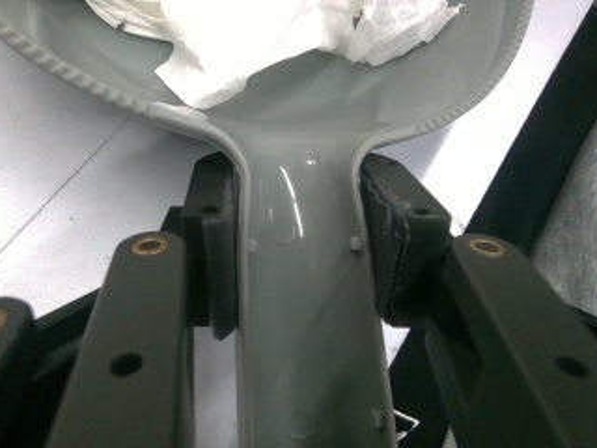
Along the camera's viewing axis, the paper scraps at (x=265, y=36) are 11 centimetres out.
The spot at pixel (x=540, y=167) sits 26 centimetres from the camera.
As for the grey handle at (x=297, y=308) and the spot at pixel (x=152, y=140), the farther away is the spot at pixel (x=152, y=140).
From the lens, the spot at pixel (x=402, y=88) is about 12 centimetres away.
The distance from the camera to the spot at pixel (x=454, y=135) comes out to 15 centimetres.
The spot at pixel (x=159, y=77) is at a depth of 10 centimetres.
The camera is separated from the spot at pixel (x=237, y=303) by 8 centimetres.
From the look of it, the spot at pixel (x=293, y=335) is 8 centimetres from the camera.
